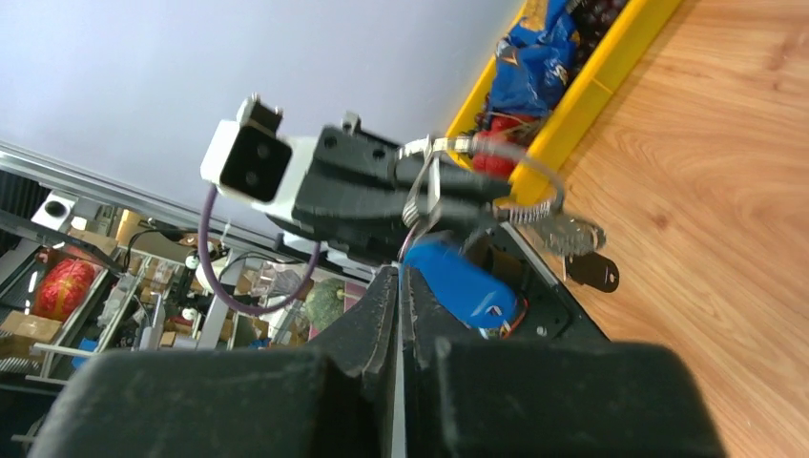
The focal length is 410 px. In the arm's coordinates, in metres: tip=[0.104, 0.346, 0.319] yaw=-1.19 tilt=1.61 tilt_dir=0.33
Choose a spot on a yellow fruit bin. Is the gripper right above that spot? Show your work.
Yellow fruit bin: at (588, 85)
Spot straight below the gripper: (783, 428)
Gap right in the picture ≈ 0.027 m (measured parallel to the ground, though from here the point appears left of the landing spot)
Gap up in the picture ≈ 0.358 m
Picture right, in the arm's axes = (cos(yaw), sin(yaw)) = (cos(-1.19), sin(-1.19)) = (0.372, -0.928)
Picture up, in the arm's axes = (-sin(yaw), cos(yaw)) = (0.928, 0.372)
Move = gap right × picture right + gap up × picture up = 0.027 × (0.372, -0.928) + 0.358 × (0.928, 0.372) = (0.342, 0.108) m
New position = tip + move = (0.104, 0.346) + (0.342, 0.108) = (0.446, 0.454) m
Length of the move = √(0.342² + 0.108²) = 0.359 m
Lined up (within 0.02 m)? 0.359 ≥ 0.02, so no
